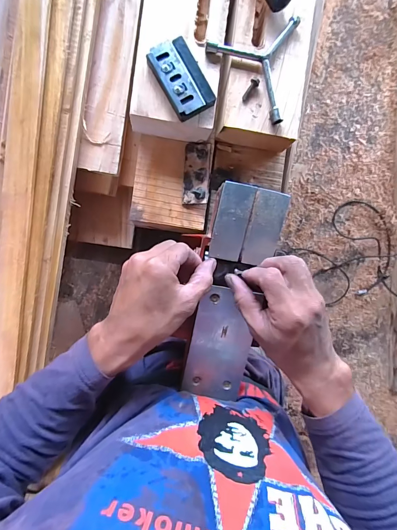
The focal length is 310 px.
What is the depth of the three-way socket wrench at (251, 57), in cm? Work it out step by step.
Edges: (299, 16), (272, 125)
Actual span across the view ≈ 13.0 cm
Apparent span = √((299 − 272)² + (125 − 16)²) = 112 px
Distance from the camera = focal length × actual span / apparent span = 310 × 13.0 / 112 = 36.0 cm
